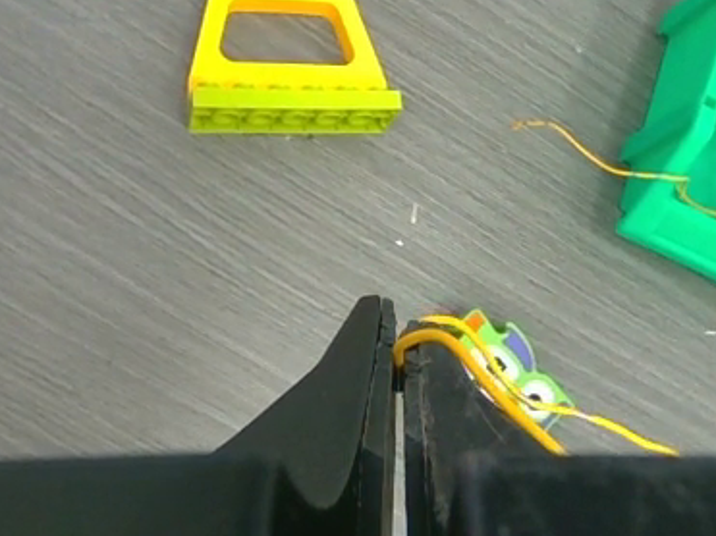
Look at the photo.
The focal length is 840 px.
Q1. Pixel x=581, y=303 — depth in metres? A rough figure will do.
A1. 0.43 m

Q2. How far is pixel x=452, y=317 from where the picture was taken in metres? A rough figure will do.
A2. 0.41 m

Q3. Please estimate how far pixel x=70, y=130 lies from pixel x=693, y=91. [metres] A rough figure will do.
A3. 0.30 m

